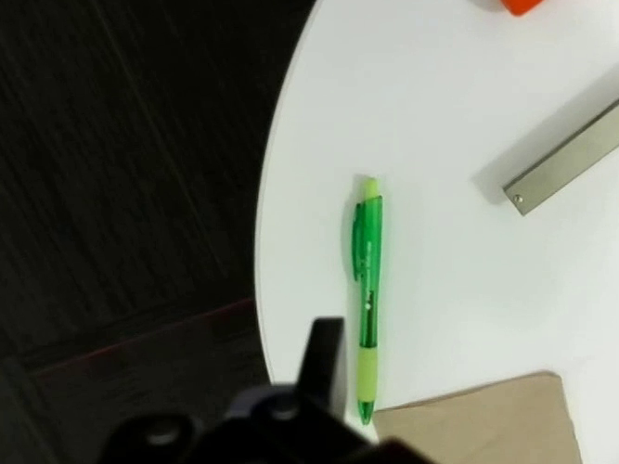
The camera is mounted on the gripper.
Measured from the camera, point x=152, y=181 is 1063 millimetres away.
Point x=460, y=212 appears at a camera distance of 336 millimetres.
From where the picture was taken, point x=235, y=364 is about 1127 millimetres away.
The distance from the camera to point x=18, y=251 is 1126 millimetres.
